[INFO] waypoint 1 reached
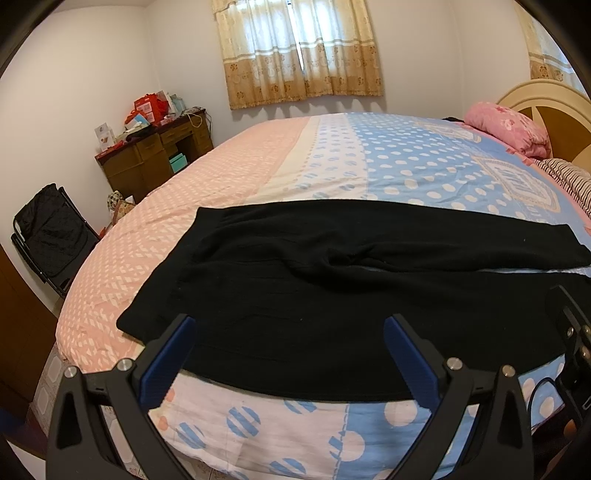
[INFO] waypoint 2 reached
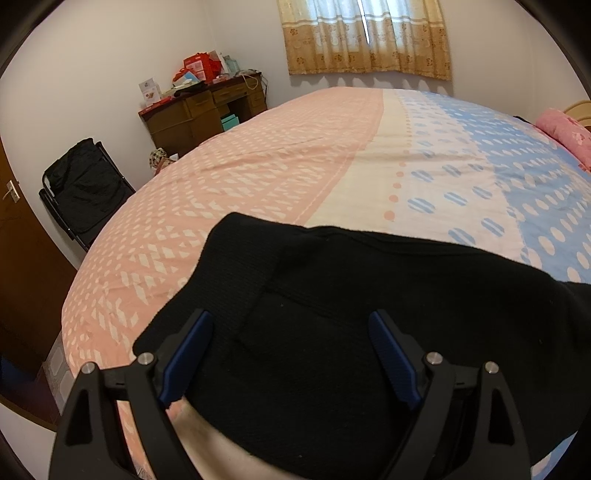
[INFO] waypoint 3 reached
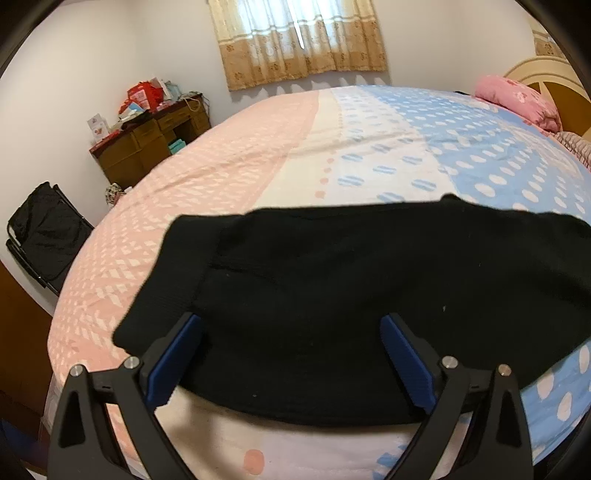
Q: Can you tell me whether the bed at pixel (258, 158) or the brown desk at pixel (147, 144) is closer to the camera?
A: The bed.
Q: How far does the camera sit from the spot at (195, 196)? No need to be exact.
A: Around 27 centimetres.
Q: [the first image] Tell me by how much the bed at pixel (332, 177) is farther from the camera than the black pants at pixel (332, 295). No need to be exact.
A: Around 23 centimetres.
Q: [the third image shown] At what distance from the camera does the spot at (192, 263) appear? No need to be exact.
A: Around 14 centimetres.
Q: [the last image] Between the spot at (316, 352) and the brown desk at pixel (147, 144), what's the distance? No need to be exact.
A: Around 184 centimetres.
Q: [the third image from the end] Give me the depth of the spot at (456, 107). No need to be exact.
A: Around 144 centimetres.
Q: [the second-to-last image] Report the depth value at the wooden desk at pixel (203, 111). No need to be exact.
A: Around 139 centimetres.
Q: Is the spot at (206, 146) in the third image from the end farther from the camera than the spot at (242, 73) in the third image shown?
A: Yep.
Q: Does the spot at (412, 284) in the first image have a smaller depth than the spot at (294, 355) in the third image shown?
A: Nope.
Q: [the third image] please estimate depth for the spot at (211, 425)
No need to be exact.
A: Around 9 centimetres.
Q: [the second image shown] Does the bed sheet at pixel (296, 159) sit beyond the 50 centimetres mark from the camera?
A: Nope.
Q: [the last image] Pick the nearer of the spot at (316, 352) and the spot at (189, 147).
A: The spot at (316, 352).
